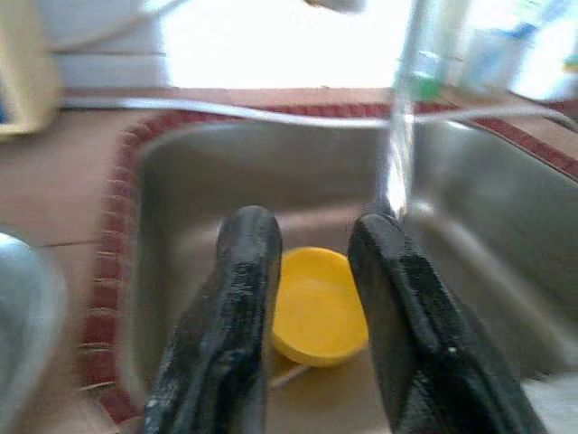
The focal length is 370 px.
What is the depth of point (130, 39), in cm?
38.3
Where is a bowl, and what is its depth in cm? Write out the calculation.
Position in the image: (317, 304)
Opposite edges: (320, 247), (320, 367)
Size in the image = 367 - 247 = 120 px
True size: about 10.7 cm
Depth = focal length * true size / size in the image = 370 * 10.7 / 120 = 33.0 cm
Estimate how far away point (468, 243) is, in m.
0.465
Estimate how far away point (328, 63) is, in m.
0.466
